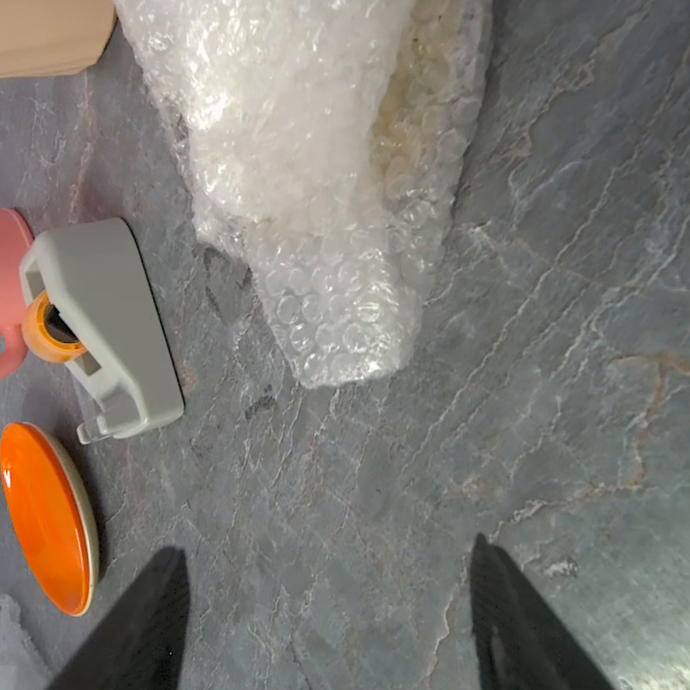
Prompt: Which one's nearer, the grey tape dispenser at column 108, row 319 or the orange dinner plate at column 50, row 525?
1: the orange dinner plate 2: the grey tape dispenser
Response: 2

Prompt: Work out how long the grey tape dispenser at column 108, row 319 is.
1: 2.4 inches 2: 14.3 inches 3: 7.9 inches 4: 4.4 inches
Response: 4

